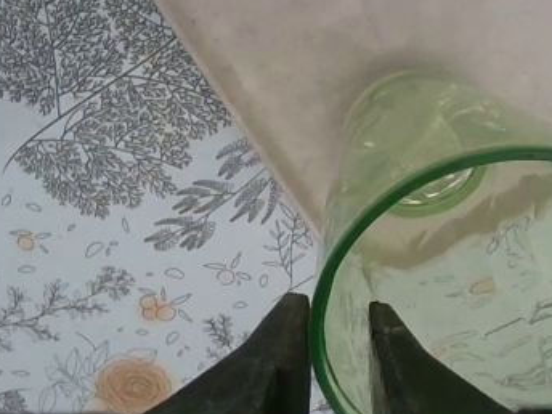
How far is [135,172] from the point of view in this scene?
0.283 m

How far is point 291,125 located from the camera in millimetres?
263

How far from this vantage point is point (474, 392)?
3.37 inches

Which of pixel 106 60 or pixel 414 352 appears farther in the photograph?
pixel 106 60

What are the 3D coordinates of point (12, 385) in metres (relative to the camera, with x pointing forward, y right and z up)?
(0.337, -0.138, -0.094)

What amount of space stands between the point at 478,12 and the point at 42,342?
257 mm

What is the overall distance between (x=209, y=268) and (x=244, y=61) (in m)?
0.098

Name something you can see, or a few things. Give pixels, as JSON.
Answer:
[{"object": "green tumbler", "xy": [507, 263]}]

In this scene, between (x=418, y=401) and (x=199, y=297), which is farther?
(x=199, y=297)

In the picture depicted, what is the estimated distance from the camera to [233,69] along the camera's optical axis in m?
0.257

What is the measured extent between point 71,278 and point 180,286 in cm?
5.2

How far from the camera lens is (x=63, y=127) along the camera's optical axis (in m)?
0.278

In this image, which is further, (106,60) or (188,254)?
(188,254)

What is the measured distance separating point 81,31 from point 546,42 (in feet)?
0.604

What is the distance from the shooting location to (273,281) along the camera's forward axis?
0.296m

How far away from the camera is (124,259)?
30.0 cm

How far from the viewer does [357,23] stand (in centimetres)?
24.4

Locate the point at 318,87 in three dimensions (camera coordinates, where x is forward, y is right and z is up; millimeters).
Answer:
(255, 18, 48)
